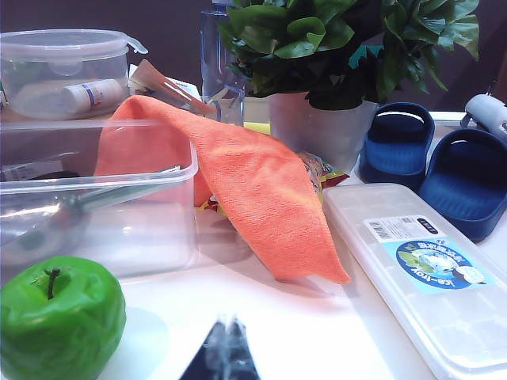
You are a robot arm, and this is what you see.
Query: Tell me whether the box at pixel <444, 290> is left or right of the end effector.
Result: Easy: right.
Query: Sideways distance, fingertips to the orange towel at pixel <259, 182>?
Result: Close to 0.2 inches right.
Query: Compute the depth of the box at pixel <444, 290> in camera coordinates.
Result: 10.9 inches or so.
